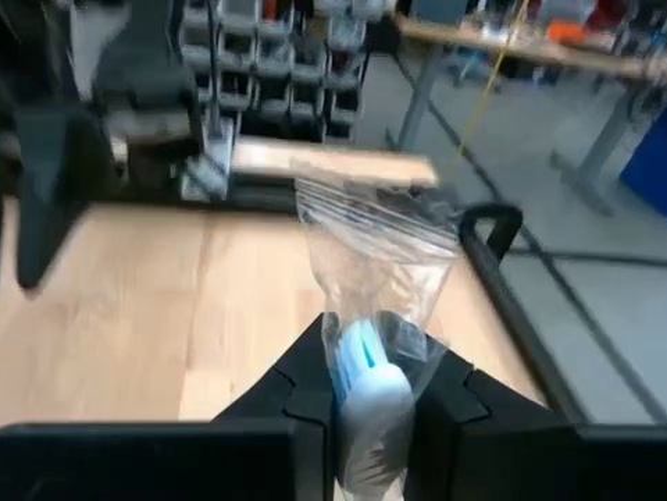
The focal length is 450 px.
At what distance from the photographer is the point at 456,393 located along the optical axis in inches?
2.59

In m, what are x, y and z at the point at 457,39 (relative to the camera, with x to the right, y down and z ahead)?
(0.510, -0.867, 1.862)

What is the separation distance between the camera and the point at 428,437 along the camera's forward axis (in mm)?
69

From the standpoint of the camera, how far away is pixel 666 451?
0.116 ft

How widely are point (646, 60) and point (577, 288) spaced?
3.774 feet

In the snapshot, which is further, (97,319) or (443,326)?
(443,326)

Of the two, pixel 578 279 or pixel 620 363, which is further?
pixel 578 279

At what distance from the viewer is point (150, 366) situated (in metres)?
0.34

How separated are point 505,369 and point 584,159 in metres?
2.81

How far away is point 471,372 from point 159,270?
39.2 centimetres

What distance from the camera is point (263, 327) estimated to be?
390 mm

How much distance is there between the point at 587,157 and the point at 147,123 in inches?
119.14

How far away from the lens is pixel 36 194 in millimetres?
180

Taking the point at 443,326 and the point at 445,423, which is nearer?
the point at 445,423

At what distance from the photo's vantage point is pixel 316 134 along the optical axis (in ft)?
7.07

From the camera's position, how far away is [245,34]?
1847mm

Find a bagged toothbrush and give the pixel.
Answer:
(375, 298)

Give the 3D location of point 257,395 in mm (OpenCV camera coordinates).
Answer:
(-11, 21, 64)
